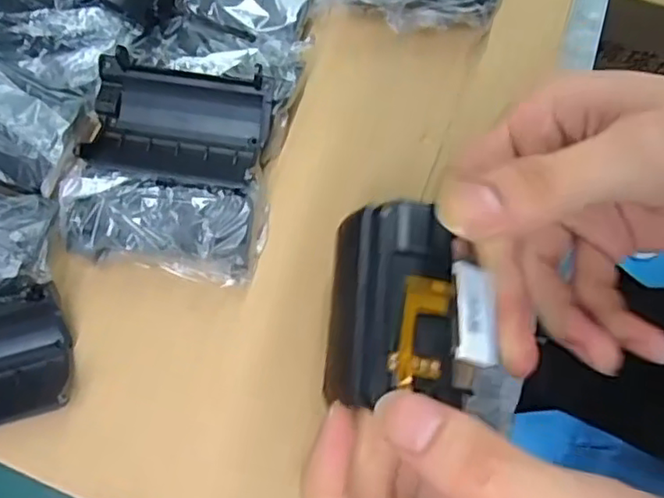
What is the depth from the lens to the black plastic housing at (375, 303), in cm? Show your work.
Edge pixels: (371, 204), (371, 408)
True size parallel to the image plane ≈ 6.7 cm
Size in pixels = 408 - 204 = 204 px
Focal length ≈ 620 px
Distance from the camera = focal length × true size / size in pixels = 620 × 6.7 / 204 = 20.4 cm
